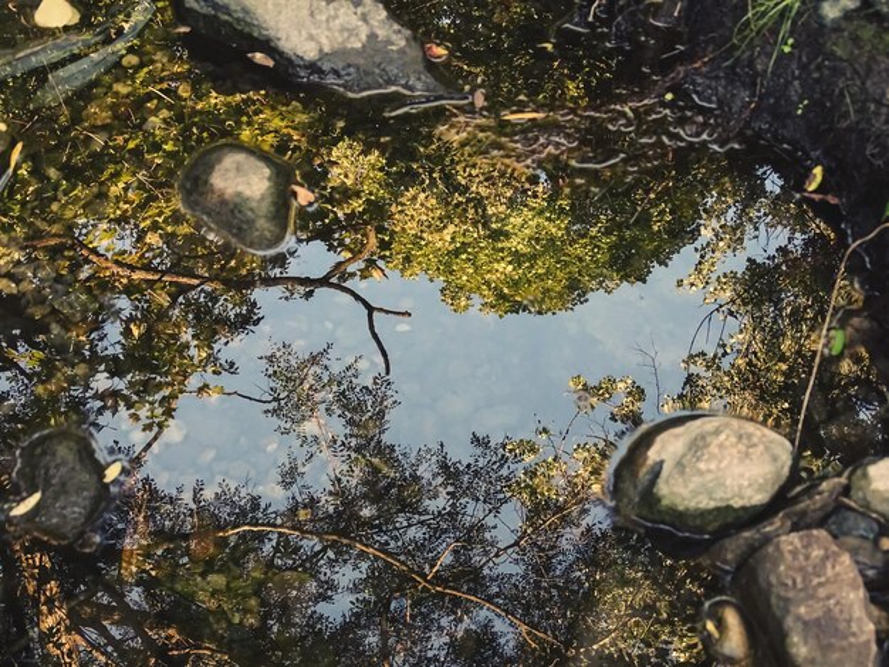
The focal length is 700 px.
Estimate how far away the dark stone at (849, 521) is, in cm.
235.9
